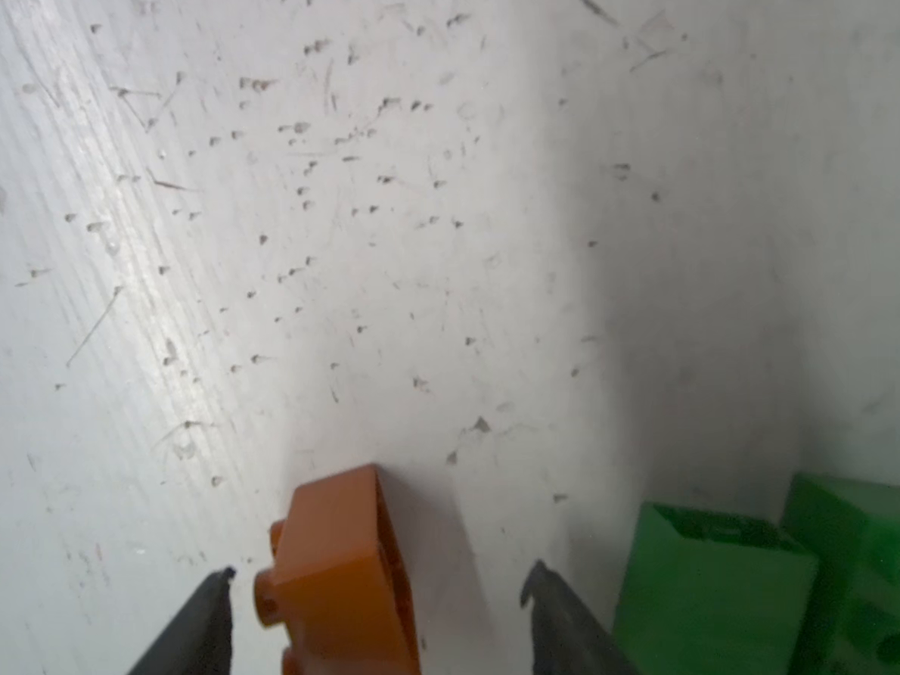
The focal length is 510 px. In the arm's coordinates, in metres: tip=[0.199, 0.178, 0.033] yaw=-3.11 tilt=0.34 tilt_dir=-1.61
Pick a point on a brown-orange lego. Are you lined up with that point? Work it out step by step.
Brown-orange lego: pixel (343, 614)
Where the gripper would land: (379, 596)
Gap right in the picture: about -0.006 m
Gap up in the picture: about 0.001 m
Picture right, in the arm's axes = (cos(yaw), sin(yaw)) = (cos(-3.11), sin(-3.11)) = (-1.000, -0.032)
Picture up, in the arm's axes = (-sin(yaw), cos(yaw)) = (0.032, -1.000)
Move = gap right * picture right + gap up * picture up = -0.006 * (-1.000, -0.032) + 0.001 * (0.032, -1.000) = (0.006, -0.001) m
Target = tip + move = (0.199, 0.178) + (0.006, -0.001) = (0.205, 0.177) m
Length of the move = sqrt(0.006^2 + (-0.001)^2) = 0.006 m
Lined up (within 0.02 m)? 0.006 < 0.02, so yes
